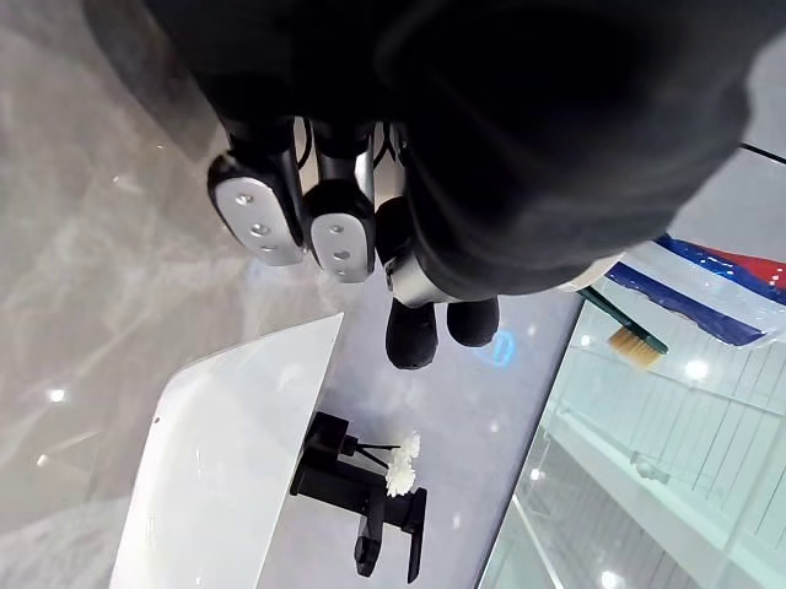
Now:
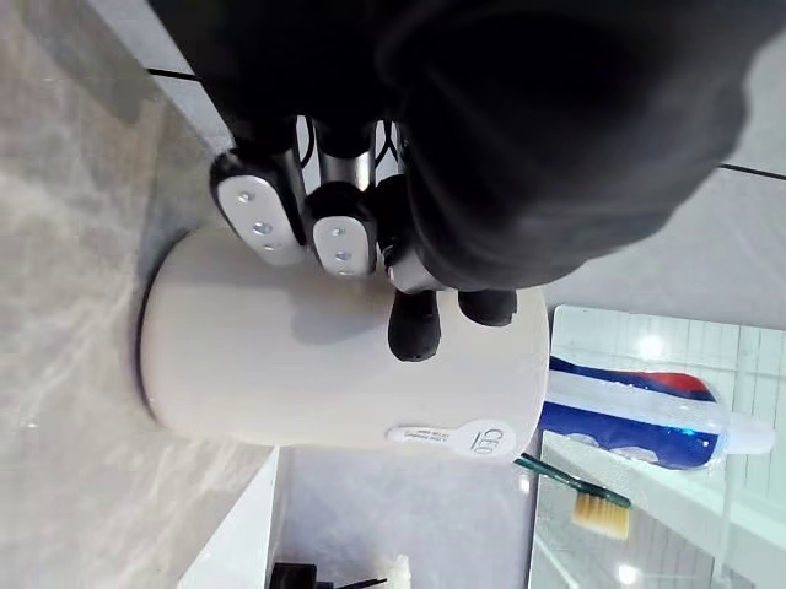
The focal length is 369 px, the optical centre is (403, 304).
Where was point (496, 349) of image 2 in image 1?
hidden
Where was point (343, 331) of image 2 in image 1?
hidden
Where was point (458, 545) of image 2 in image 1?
[459, 447]
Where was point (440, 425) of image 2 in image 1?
hidden
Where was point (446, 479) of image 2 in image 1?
[462, 392]
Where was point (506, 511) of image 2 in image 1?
[506, 431]
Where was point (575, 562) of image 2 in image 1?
[555, 489]
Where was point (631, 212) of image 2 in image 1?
on the gripper
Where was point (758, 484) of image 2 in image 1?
[743, 474]
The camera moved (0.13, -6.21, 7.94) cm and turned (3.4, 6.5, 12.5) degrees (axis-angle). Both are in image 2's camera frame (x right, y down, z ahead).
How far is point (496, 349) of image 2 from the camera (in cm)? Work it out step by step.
In image 1: hidden, so can't triangulate
Depth ≈ 13.1 cm
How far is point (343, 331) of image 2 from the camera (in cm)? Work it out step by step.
In image 1: hidden, so can't triangulate
Depth ≈ 12.2 cm
